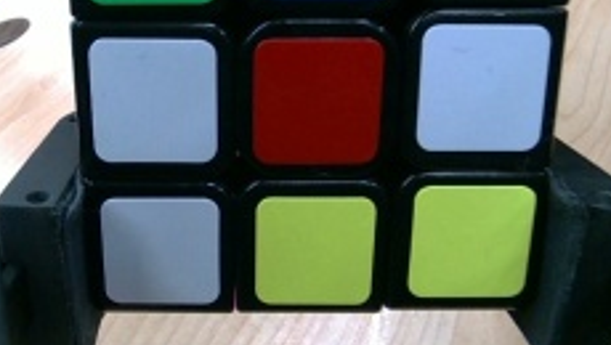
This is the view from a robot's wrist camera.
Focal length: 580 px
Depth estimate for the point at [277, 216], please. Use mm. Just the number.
81
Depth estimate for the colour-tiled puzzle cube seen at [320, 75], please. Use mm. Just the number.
76
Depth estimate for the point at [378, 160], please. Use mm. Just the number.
81
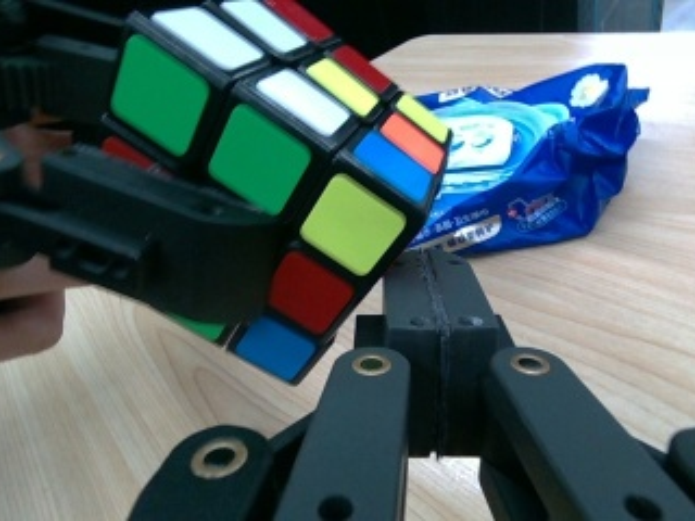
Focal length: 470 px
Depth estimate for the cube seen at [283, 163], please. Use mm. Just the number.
72
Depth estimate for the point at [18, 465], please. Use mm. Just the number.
233
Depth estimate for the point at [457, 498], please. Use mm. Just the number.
157
